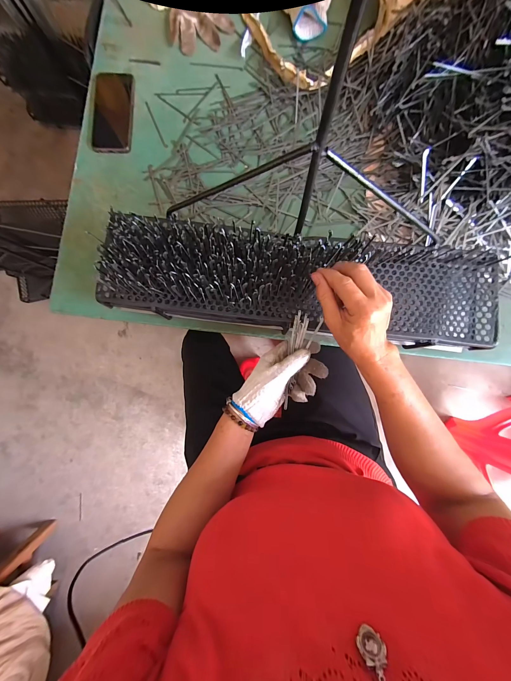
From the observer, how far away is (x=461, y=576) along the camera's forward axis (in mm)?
189

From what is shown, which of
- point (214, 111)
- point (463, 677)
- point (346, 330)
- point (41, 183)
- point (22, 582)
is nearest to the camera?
point (463, 677)

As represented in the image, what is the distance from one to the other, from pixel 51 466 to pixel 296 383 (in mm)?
1260

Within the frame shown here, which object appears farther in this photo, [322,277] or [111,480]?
[111,480]

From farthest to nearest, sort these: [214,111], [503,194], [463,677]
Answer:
[214,111], [503,194], [463,677]

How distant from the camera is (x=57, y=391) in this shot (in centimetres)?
110.1

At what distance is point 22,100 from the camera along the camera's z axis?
109.5 cm

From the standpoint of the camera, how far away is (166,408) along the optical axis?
1083mm

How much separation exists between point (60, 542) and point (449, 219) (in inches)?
67.08

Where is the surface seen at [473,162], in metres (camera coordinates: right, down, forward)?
(0.368, -0.300, 0.421)

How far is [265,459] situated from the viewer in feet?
1.32

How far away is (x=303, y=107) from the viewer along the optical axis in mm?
496

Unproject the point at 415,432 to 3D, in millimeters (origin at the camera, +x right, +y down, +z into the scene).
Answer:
(189, 109, 295)

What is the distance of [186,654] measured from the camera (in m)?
0.17

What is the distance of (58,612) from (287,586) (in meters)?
1.46

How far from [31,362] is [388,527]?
144.1 cm

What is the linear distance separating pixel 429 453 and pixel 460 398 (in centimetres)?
100.0

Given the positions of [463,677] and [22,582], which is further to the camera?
[22,582]

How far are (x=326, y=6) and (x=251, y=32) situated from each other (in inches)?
5.97

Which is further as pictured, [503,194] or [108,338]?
[108,338]

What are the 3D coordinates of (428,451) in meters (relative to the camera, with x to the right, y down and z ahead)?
(0.202, 0.130, 0.291)

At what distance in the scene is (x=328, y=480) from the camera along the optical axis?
31.7cm

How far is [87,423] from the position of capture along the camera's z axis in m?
1.08
